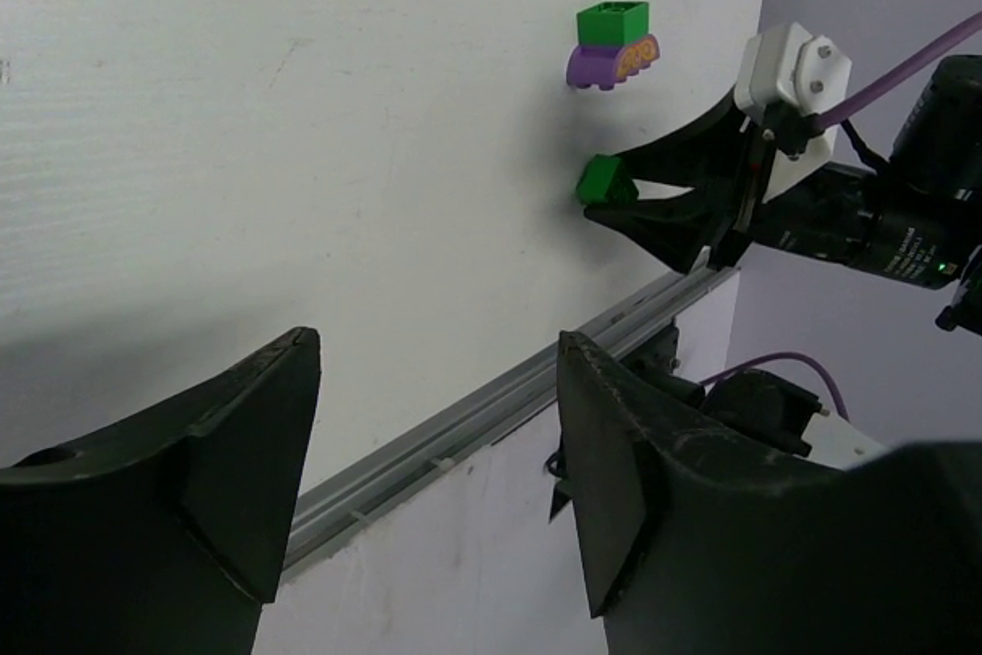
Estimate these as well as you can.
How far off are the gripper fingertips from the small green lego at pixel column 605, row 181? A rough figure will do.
about 30 centimetres
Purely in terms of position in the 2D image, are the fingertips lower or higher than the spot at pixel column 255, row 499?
higher
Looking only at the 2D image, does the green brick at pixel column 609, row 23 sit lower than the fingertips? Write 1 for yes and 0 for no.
0
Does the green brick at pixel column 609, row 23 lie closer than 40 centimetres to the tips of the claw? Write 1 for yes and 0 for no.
1
